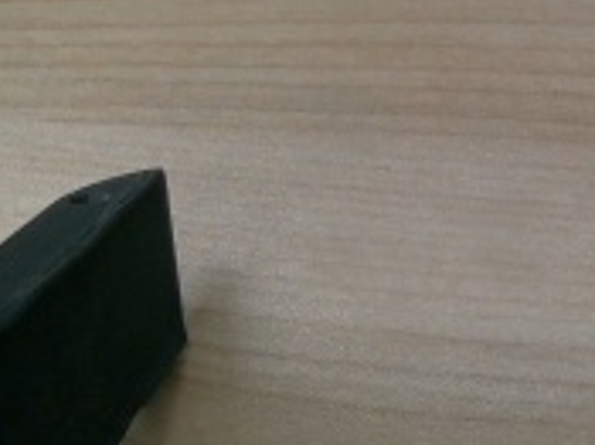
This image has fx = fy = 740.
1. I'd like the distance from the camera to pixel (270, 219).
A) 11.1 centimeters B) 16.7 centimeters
A
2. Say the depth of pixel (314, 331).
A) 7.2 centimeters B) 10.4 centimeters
B
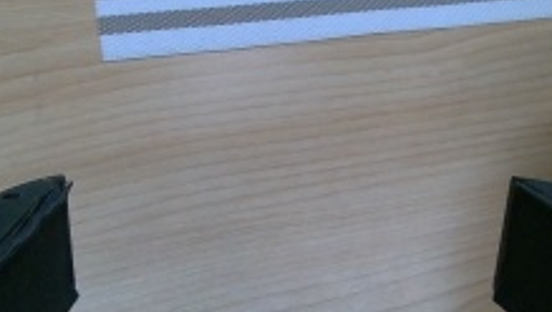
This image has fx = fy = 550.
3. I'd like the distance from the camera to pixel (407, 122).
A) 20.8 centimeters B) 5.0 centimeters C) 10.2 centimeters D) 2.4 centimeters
A
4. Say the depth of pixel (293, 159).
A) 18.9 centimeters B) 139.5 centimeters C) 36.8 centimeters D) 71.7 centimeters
A
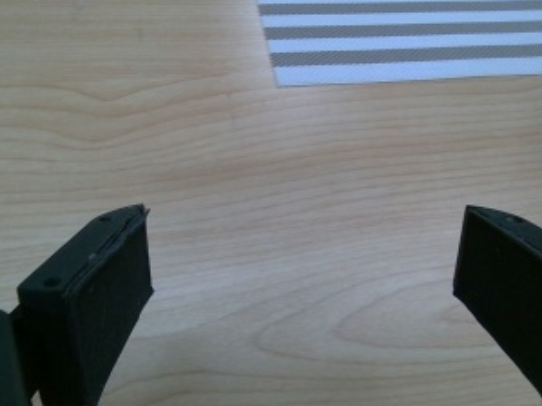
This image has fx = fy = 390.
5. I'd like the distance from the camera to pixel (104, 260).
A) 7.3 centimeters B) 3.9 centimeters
A
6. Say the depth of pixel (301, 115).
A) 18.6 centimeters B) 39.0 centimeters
A
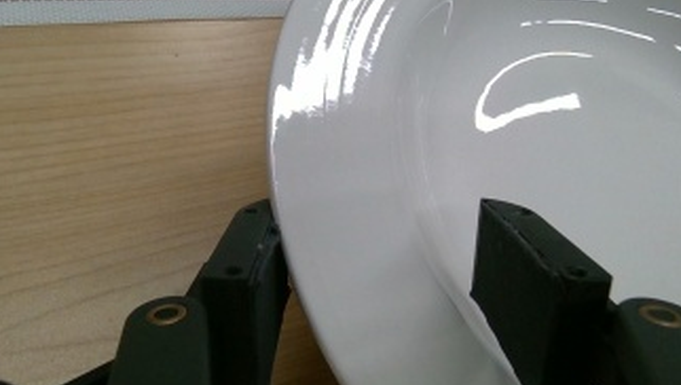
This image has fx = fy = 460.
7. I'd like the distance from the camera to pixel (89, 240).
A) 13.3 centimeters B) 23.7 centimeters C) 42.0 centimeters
A
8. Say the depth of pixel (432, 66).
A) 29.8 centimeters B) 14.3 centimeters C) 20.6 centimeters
B
